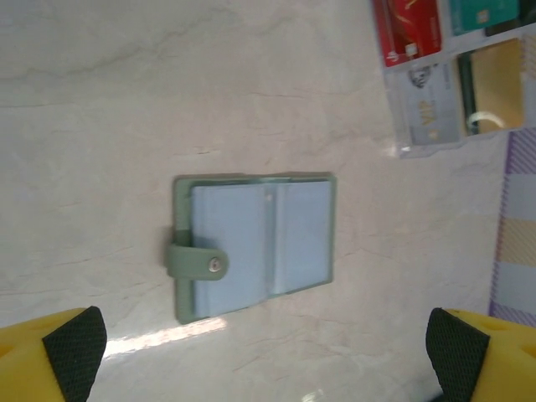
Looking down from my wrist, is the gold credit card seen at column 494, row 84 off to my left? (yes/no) no
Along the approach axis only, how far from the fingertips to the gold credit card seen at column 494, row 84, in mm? around 285 mm
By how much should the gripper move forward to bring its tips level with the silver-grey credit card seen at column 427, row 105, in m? around 0.293 m
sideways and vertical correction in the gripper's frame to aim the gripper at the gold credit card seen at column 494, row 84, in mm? right 237 mm and up 35 mm
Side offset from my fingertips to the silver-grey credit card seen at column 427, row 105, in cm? right 17.7 cm
